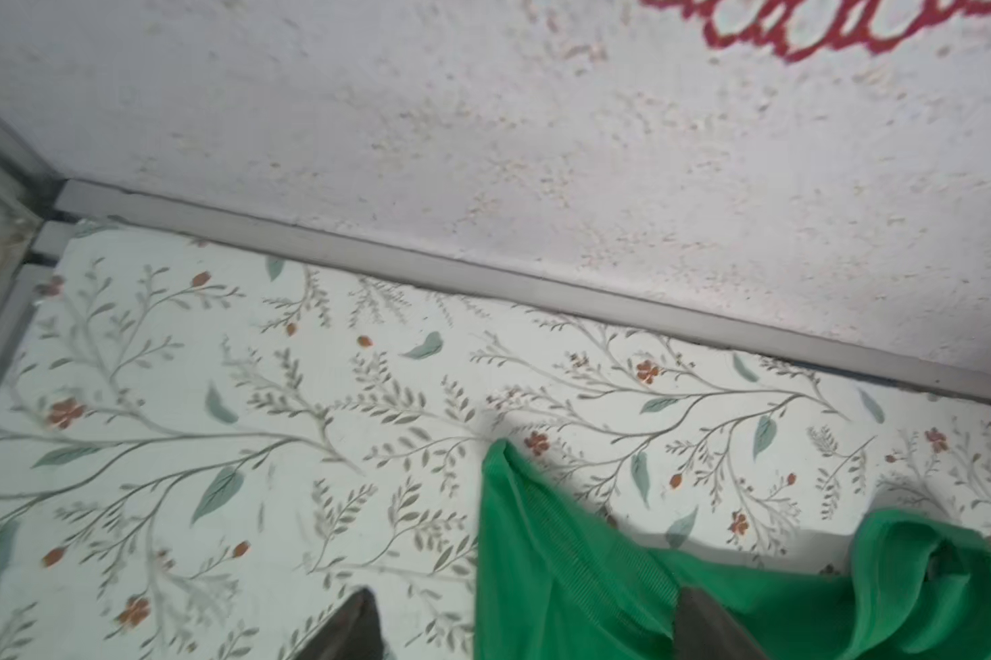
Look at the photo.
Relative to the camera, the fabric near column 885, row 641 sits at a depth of 280 mm.
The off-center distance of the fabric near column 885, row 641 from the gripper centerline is 220 mm to the right.
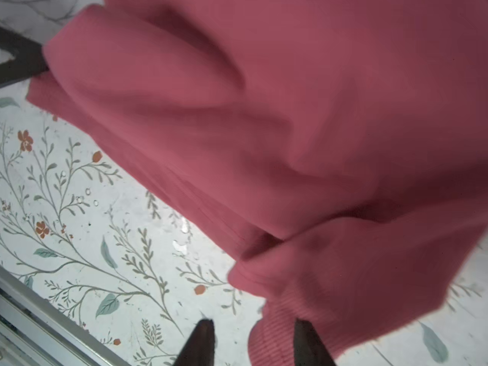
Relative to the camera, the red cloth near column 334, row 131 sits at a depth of 128 mm.
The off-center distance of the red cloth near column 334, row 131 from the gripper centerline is 42 mm to the right.
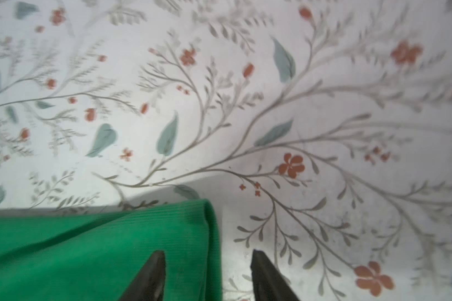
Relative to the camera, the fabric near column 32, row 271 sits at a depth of 150 mm.
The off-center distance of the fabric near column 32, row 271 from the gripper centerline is 141 mm to the left.
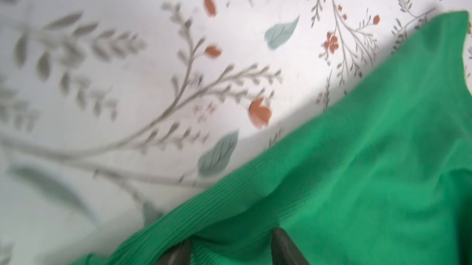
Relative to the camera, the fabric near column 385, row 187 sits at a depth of 136 mm.
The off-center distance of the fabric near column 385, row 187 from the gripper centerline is 114 mm to the right.
